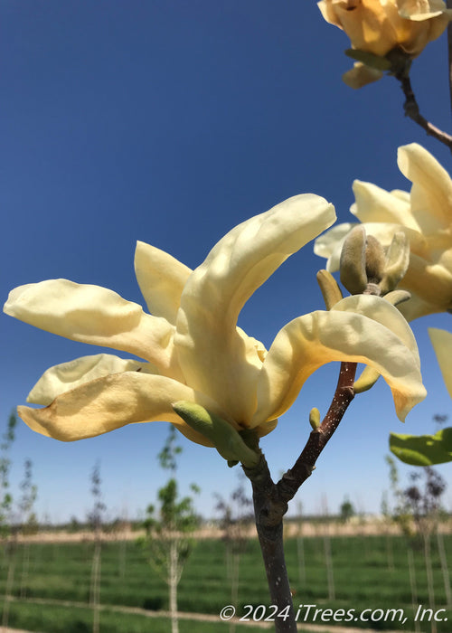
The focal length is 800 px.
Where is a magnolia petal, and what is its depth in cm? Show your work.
Location: (230, 292)
Edges: (196, 388), (290, 198)
Size in pixels = sqrt((290 - 196)^2 + (388 - 198)^2) = 212 px
Physical size ≈ 6.9 cm
Depth = focal length * physical size / size in pixels = 800 * 6.9 / 212 = 26.0 cm
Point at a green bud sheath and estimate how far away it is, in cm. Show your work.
Location: (217, 433)
Edges: (174, 402), (257, 464)
Size in pixels = sqrt((257 - 174)^2 + (464 - 402)^2) = 104 px
Physical size ≈ 3.3 cm
Depth = focal length * physical size / size in pixels = 800 * 3.3 / 104 = 25.4 cm
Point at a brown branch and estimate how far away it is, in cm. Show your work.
Location: (283, 495)
Edges: (276, 630), (343, 363)
Size in pixels = sqrt((343 - 276)^2 + (630 - 363)^2) = 275 px
Physical size ≈ 8.5 cm
Depth = focal length * physical size / size in pixels = 800 * 8.5 / 275 = 24.7 cm
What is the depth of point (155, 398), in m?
0.257
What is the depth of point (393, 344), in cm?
23.3
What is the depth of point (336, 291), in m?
0.272
